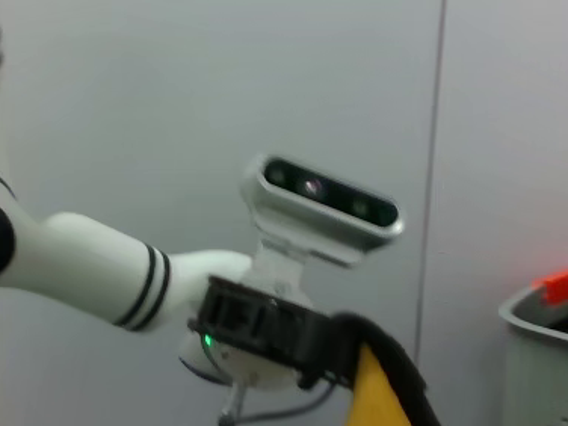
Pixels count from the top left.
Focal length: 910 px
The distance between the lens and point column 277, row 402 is 0.829 m.
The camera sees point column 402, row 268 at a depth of 0.827 m.
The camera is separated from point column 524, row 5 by 0.781 m.
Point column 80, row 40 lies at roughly 0.740 m from the camera.
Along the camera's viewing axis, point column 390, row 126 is 0.792 m out.
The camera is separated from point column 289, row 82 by 0.771 m.
